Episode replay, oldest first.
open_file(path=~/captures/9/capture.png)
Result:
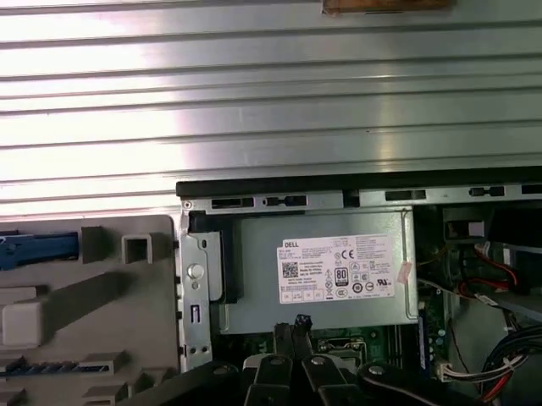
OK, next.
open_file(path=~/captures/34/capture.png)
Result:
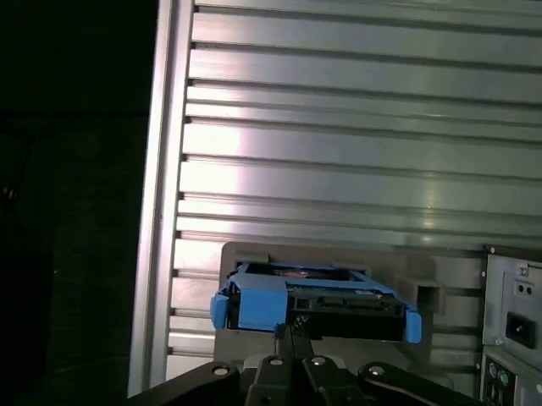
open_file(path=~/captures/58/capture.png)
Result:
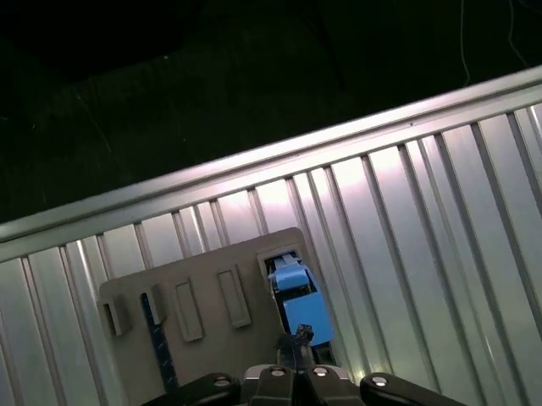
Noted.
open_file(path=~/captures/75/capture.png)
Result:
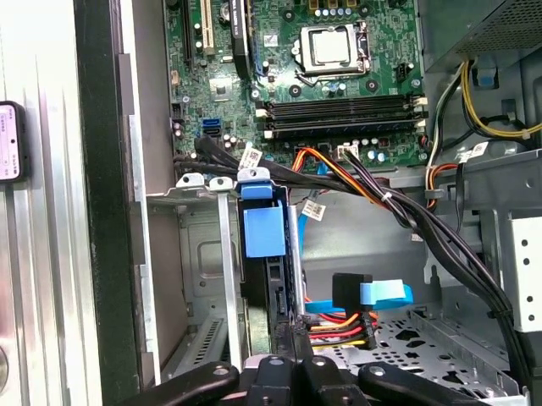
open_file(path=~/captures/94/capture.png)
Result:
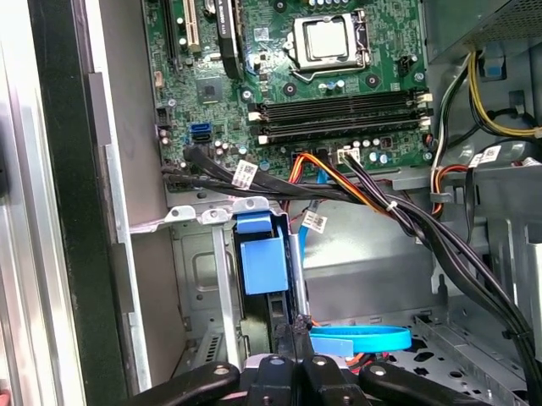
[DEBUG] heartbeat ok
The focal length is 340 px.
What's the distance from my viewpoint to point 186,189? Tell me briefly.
The depth is 11.8in.

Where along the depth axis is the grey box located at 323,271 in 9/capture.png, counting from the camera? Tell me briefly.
Depth: 8.8in.

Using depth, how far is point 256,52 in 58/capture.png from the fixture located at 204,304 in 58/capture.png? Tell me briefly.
41.7in or so.

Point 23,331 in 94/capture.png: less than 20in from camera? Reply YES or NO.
YES

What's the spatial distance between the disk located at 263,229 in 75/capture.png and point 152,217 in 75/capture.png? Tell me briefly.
Best guess: 4.3in.

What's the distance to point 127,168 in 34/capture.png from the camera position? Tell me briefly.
Depth: 45.4in.

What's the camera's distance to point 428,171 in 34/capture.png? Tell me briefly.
Somewhere near 13.6in.

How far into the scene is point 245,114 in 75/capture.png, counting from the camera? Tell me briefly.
The depth is 12.6in.

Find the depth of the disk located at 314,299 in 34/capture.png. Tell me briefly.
Around 7.5in.

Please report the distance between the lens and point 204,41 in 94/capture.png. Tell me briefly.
11.5in or so.

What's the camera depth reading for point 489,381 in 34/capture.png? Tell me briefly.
The depth is 12.5in.

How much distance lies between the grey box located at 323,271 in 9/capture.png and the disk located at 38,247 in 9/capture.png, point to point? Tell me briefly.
About 9.3in apart.

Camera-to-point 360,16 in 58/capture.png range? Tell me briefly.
Around 46.8in.

